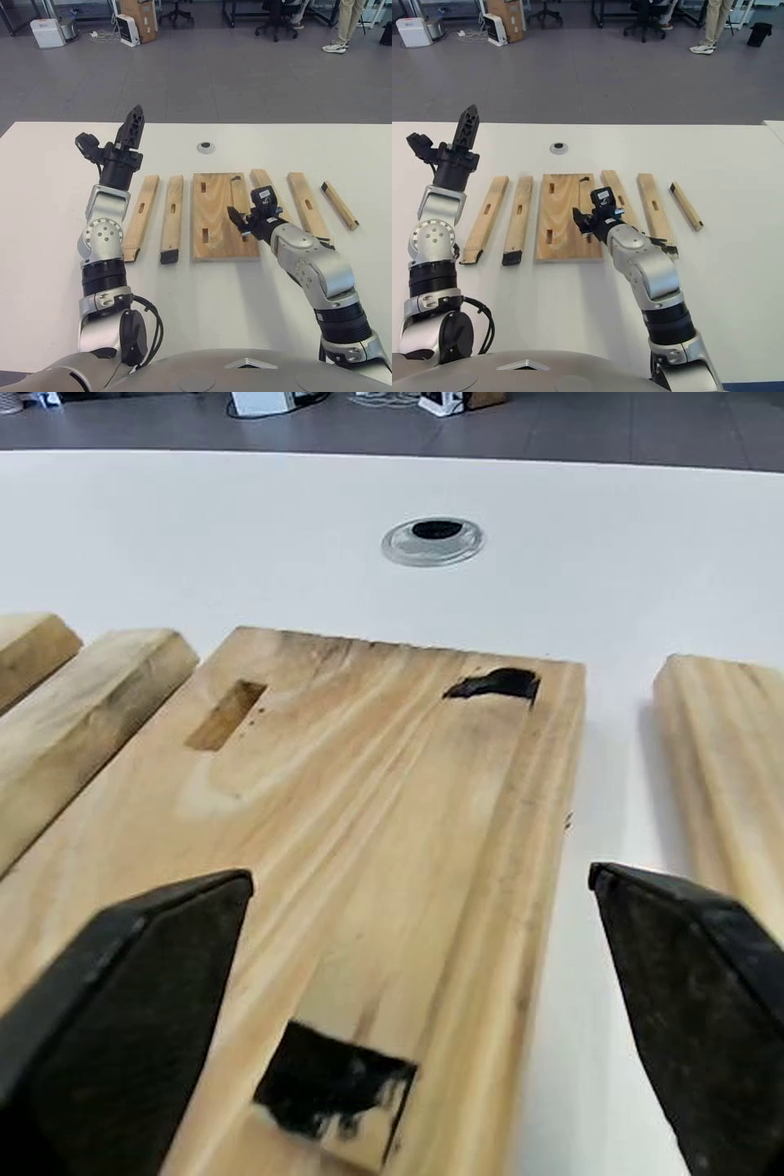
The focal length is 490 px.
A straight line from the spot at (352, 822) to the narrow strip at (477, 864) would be 38 mm long.
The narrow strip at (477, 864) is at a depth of 121 mm.
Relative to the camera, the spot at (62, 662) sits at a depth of 236 mm.
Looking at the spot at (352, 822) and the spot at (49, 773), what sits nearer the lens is the spot at (352, 822).
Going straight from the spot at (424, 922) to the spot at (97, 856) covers 95 mm.
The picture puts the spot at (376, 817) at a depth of 138 mm.
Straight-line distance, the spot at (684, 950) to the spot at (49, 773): 189 mm.
